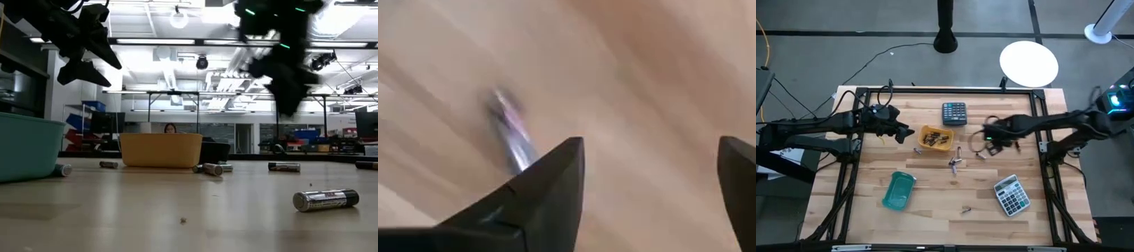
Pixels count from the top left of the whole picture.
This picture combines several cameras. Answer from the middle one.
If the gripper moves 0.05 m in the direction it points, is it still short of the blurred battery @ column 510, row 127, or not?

Yes.

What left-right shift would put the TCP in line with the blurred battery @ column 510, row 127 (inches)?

2.7 to the left

